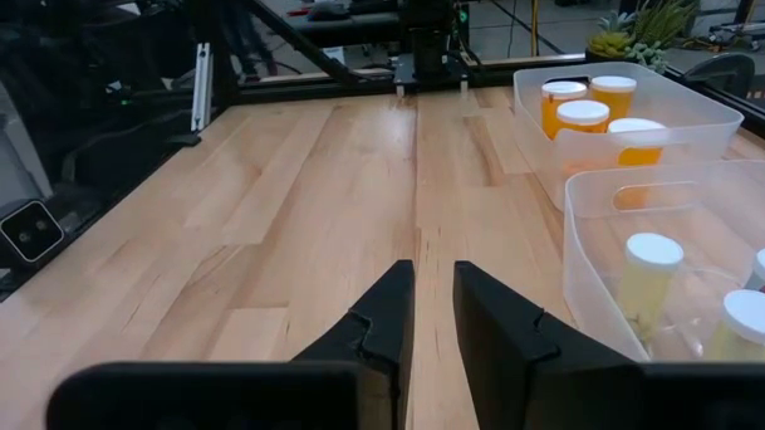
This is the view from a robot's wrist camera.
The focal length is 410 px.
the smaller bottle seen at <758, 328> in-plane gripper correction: 138 millimeters right and 50 millimeters down
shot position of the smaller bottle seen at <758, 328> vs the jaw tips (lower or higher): lower
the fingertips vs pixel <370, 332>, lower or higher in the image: higher
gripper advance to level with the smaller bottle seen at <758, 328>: 43 millimeters
